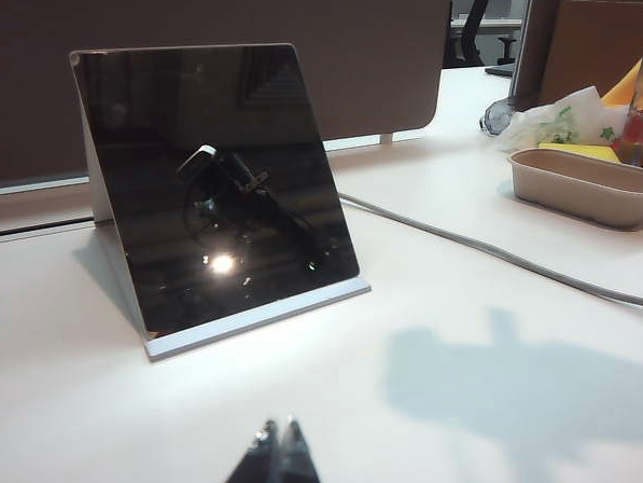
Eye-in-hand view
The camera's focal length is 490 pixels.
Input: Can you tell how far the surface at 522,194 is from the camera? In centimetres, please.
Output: 63.5
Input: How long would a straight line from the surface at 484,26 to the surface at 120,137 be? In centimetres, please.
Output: 351.2
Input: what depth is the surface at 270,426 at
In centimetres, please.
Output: 29.9
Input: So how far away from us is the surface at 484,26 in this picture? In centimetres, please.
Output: 335.1
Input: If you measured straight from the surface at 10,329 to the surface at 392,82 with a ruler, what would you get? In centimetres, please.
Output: 64.7
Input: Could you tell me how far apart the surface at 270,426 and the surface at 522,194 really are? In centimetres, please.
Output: 47.9
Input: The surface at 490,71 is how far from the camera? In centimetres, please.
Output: 160.1
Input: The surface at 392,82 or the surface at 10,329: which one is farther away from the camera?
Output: surface at 392,82
